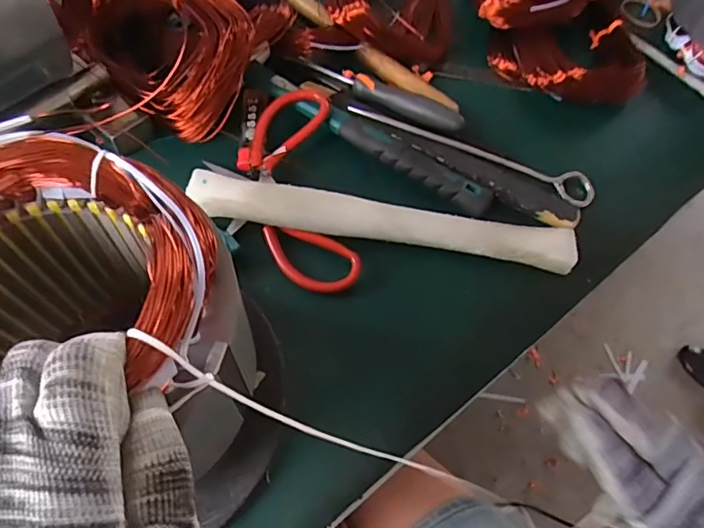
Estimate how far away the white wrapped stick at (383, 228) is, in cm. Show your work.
Endpoints: (187, 190), (577, 253)
Actual span ≈ 30.7 cm
Span in the image = √((577 - 187)² + (253 - 190)²) = 395 px
Focal length ≈ 510 px
Distance from the camera = focal length × actual span / span in the image = 510 × 30.7 / 395 = 39.6 cm
